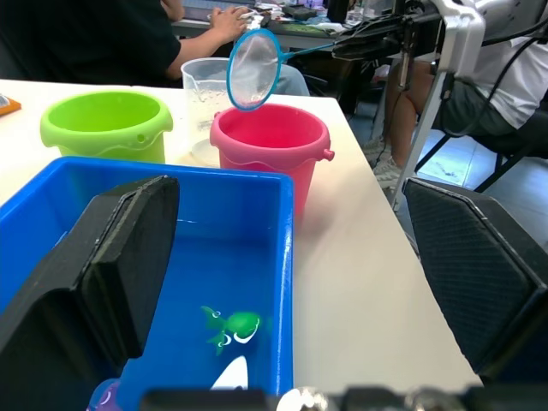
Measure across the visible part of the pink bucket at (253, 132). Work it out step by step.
Real size ~ 11.2 cm
Endpoints: (222, 112), (312, 169)
Size in the image = sqrt((312 - 222)**2 + (169 - 112)**2) = 107 px
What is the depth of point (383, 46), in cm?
35.5
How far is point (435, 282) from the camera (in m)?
0.083
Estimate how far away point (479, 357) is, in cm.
6.8
